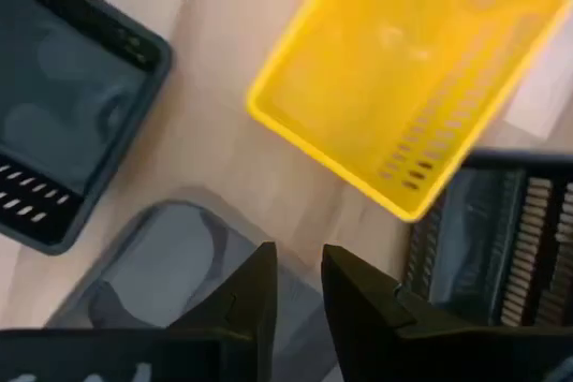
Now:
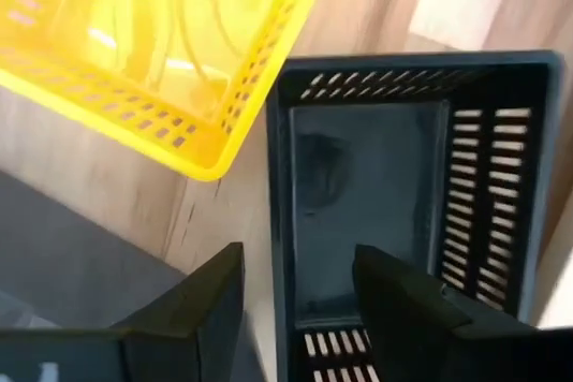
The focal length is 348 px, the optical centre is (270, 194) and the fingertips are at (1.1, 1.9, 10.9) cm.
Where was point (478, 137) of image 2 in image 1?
[548, 199]
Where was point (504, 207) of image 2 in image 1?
[568, 250]
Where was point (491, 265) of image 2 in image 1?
[553, 289]
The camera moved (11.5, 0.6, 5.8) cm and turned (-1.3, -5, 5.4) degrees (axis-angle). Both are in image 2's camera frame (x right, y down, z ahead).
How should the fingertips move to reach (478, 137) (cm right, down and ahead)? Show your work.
Same point in image 1: (548, 199)
Lens distortion: small
Corrected for the turn = (548, 199) rotated by (1.3, 5, -5.4) degrees = (601, 161)
Disparity in x = 601 - 478 = 123 px
Pixels from centre = 601 - 270 = 331 px
Depth = (focal length × move right - pixels from centre × move ahead) / disparity = (348 × 11.5 - 331 × 5.8) / 123 = (4002 - 1919.8) / 123 = 2082.2 / 123 = 16.9 cm
Right of the camera = (x - centre x) × depth / focal length = (478 - 270) × 16.9 / 348 = 10.1 cm
Down from the camera = (y - centre y) × depth / focal length = (137 - 194) × 16.9 / 348 = -2.8 cm
From the fingertips = (right, down, depth) - fingertips = (10.1, -2.8, 16.9) - (1.1, 1.9, 10.9) = (9.0, -4.7, 6.0) cm
Between the fingers? no
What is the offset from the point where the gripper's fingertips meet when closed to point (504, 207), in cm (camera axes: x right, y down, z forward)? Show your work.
Same point in image 1: (568, 250)
Lens distortion: small
Corrected for the turn = (568, 250) rotated by (1.3, 5, -5.4) degrees = (628, 214)
Disparity in x = 628 - 504 = 124 px
Pixels from centre = 628 - 270 = 358 px
Depth = (focal length × move right - pixels from centre × move ahead) / disparity = (348 × 11.5 - 358 × 5.8) / 124 = (4002 - 2076.4) / 124 = 1925.6 / 124 = 15.5 cm
Right of the camera ≈ 10.6 cm
Down from the camera ≈ 0.6 cm
From the fingertips = (right, down, depth) - fingertips = (10.6, 0.6, 15.5) - (1.1, 1.9, 10.9) = (9.5, -1.3, 4.6) cm
Between the fingers? no
